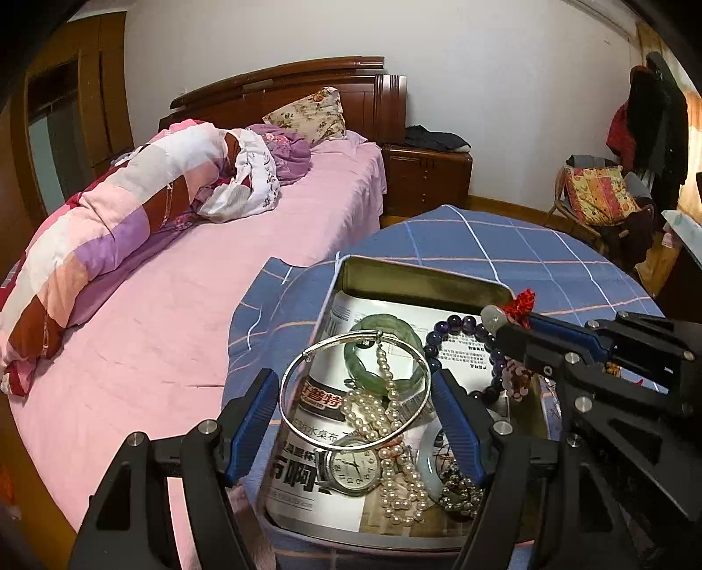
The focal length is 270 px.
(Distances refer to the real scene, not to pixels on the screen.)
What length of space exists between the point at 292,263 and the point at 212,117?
1.83 meters

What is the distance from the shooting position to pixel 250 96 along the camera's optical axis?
1.36m

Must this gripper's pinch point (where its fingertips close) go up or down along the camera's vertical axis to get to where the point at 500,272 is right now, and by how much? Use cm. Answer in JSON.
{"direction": "up", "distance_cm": 7.0}

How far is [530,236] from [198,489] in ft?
1.50

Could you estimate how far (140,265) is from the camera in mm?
567

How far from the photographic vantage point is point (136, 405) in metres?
0.30

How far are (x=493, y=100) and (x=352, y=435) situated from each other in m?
2.07

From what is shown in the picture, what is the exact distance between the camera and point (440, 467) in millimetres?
135

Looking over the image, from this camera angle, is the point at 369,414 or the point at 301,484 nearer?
the point at 301,484

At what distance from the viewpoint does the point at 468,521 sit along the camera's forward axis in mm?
109

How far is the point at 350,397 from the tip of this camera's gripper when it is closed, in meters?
0.05

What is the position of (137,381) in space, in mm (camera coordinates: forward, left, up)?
(330, 362, -132)

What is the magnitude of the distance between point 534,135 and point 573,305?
1.94 m

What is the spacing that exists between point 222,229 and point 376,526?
76.2 centimetres

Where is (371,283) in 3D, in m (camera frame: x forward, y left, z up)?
(0.235, -0.016, 0.016)

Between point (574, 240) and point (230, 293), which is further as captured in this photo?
point (230, 293)

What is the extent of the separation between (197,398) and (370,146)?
59.21 inches

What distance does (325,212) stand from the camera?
739 millimetres

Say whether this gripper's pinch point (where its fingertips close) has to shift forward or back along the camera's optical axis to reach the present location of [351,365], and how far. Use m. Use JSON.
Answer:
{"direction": "forward", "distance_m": 0.051}

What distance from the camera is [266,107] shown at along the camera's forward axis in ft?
4.51

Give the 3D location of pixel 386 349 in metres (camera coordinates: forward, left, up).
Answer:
(0.206, -0.026, -0.036)

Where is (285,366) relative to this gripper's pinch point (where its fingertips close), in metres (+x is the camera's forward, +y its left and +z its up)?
(0.062, 0.050, -0.013)

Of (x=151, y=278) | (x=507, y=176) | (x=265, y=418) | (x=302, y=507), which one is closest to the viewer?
(x=265, y=418)

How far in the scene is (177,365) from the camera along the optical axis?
360mm

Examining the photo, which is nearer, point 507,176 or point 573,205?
point 573,205

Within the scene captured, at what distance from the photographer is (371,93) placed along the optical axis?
4.170 feet

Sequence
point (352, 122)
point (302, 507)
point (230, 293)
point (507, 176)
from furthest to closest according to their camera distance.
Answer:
1. point (507, 176)
2. point (352, 122)
3. point (230, 293)
4. point (302, 507)
